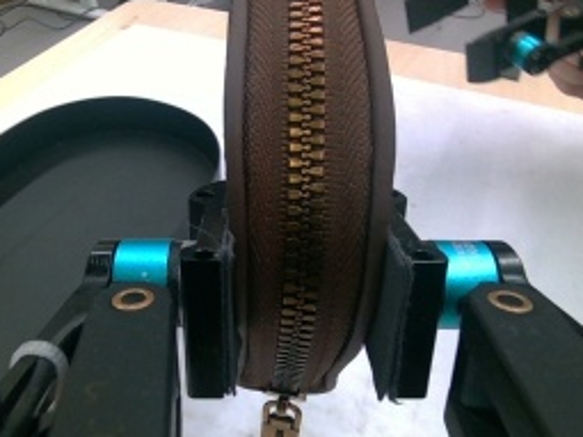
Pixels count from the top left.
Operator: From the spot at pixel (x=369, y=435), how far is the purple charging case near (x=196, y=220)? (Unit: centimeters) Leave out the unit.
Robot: no purple charging case in this image
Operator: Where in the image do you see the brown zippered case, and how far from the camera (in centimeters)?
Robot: (x=307, y=161), 8.1 centimeters
